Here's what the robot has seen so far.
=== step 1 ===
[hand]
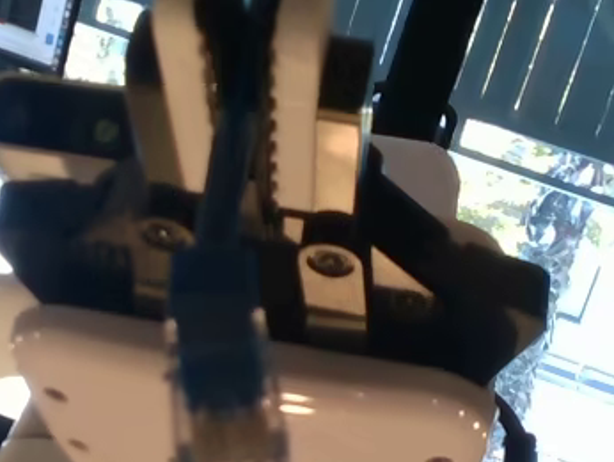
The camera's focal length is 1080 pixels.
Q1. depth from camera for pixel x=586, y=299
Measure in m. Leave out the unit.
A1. 2.63

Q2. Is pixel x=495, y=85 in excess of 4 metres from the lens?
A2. No.

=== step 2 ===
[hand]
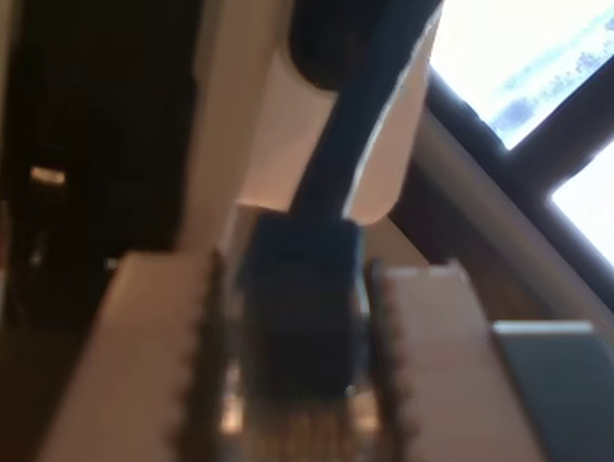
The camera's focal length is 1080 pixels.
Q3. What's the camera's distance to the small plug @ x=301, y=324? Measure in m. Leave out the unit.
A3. 0.11

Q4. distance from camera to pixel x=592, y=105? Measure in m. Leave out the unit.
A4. 2.35

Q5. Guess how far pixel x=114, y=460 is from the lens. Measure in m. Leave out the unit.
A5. 0.08

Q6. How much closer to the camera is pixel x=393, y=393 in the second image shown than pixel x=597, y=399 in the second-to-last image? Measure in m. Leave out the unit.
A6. 2.46

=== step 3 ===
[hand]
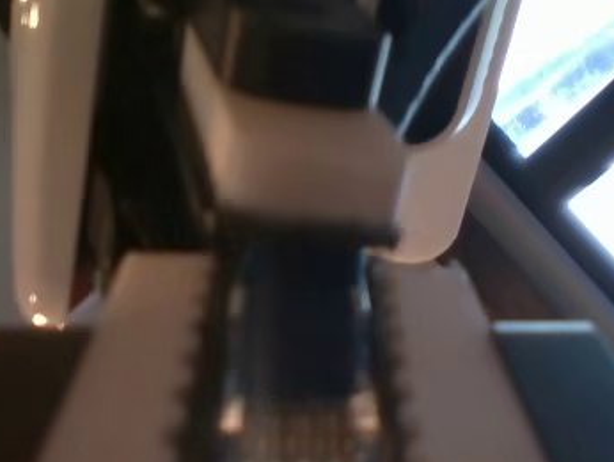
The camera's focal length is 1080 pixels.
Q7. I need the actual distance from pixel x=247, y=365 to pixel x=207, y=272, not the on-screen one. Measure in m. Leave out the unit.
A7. 0.01

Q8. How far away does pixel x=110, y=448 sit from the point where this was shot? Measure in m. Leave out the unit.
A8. 0.08

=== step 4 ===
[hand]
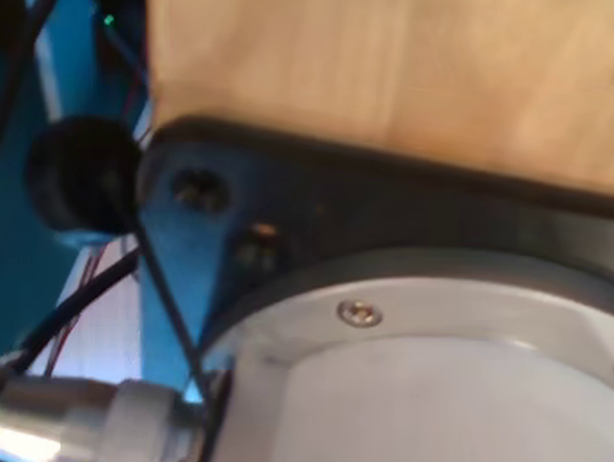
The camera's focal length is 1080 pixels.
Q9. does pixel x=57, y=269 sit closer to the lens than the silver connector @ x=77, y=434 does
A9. No.

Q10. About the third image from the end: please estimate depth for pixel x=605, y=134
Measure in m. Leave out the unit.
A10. 2.36

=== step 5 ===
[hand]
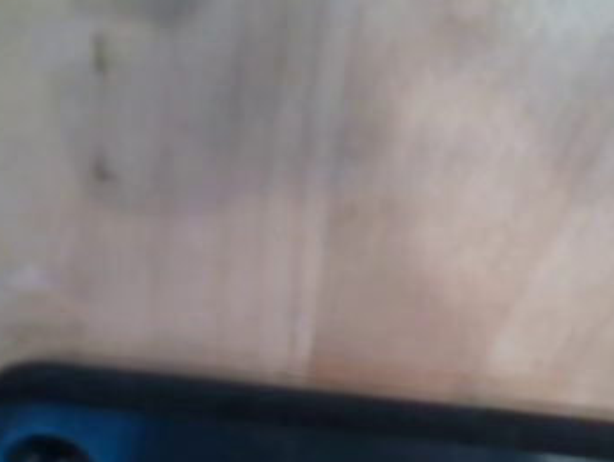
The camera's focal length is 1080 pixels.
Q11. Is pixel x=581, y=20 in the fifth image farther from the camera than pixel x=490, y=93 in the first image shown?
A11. No.

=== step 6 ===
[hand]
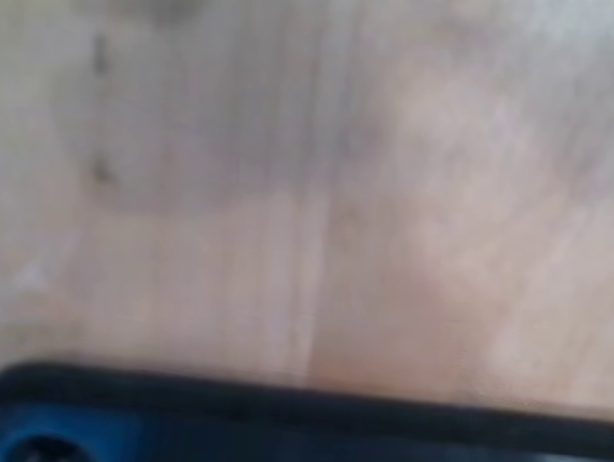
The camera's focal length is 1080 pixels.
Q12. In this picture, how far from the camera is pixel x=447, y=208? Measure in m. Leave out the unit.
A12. 0.12

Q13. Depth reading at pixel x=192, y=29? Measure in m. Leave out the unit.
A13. 0.10

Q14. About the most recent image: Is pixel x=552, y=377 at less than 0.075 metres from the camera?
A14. No.

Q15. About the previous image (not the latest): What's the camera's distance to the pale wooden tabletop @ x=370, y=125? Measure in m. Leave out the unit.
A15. 0.11

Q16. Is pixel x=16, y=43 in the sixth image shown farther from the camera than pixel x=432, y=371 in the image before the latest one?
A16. No.

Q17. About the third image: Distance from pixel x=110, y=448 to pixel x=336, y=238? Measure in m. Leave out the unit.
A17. 0.04

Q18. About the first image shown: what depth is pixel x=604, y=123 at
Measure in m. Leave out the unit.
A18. 2.69

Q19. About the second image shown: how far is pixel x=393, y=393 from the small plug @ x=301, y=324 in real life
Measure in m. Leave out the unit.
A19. 0.02

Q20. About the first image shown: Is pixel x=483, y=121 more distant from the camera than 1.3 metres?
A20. Yes.

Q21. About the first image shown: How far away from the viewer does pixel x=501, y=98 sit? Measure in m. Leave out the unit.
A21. 2.74

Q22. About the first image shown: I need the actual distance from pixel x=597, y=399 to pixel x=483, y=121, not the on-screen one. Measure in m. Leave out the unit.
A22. 0.74

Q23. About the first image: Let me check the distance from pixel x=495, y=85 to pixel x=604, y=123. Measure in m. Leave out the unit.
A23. 0.28

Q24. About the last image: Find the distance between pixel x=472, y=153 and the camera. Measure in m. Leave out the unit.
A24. 0.11

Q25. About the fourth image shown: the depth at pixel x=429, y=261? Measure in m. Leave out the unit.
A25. 0.20

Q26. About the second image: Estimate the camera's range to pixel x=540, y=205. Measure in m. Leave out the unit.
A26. 2.46

